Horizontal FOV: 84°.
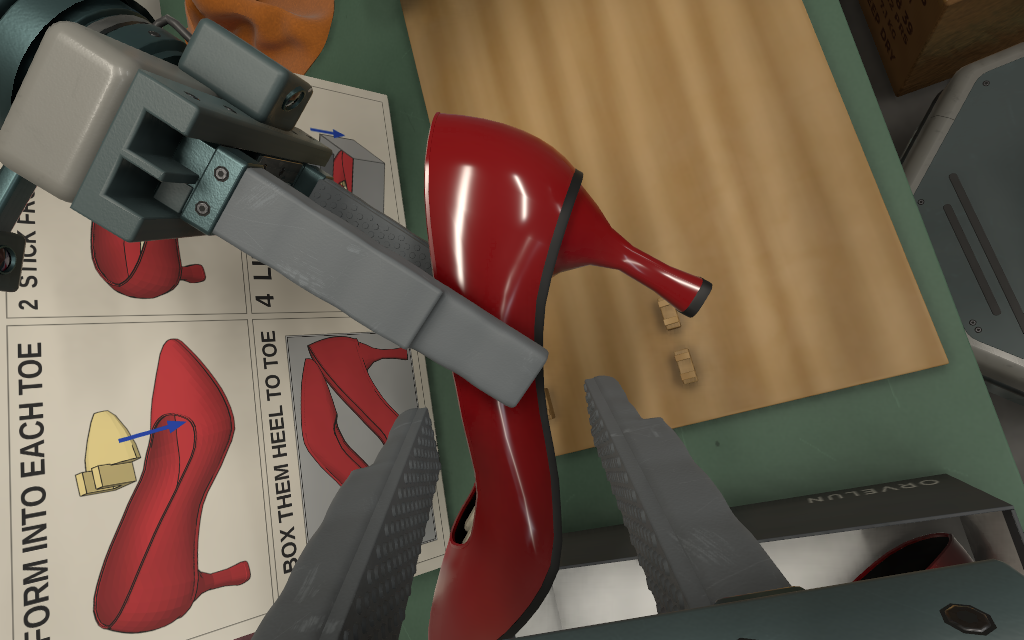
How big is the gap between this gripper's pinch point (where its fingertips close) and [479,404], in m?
0.017

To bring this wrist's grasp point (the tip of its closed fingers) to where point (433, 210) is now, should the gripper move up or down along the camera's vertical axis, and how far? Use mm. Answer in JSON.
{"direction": "up", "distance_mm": 78}

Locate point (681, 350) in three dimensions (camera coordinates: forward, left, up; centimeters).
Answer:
(40.0, -11.9, -2.1)

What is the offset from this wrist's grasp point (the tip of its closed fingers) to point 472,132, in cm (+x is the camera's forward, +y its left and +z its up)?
(0.7, 1.5, 10.7)

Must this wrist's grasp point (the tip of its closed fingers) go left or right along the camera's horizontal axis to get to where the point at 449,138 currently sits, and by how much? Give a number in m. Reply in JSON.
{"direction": "left", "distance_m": 0.023}

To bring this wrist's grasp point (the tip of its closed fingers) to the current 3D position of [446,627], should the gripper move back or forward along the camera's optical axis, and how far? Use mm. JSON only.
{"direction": "forward", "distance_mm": 47}

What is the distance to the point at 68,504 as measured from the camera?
32.7 centimetres

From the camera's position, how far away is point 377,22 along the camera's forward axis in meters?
0.552

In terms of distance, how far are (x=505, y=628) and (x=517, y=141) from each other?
7.75 inches

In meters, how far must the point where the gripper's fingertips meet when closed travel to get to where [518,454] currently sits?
0.022

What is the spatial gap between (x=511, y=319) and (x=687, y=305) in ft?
0.245

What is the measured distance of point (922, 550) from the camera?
1.120 feet

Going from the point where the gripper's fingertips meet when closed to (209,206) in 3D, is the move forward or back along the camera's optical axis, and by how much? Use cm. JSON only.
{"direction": "back", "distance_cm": 2.1}

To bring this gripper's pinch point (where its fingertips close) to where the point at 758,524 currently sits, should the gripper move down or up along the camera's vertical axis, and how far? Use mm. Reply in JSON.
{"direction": "down", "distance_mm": 82}

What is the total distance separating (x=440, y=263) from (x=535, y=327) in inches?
1.71

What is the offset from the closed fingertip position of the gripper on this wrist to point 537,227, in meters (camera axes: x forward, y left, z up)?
(0.004, -0.010, 0.071)

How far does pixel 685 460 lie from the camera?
0.131m

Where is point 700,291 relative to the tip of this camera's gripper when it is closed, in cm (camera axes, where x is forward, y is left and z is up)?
(2.6, -7.7, 4.9)

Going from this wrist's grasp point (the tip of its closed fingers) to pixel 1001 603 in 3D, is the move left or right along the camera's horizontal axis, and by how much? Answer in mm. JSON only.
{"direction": "right", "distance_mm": 55}

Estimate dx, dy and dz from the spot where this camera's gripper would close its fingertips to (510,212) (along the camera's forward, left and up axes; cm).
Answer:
(0.2, 0.0, 7.6)
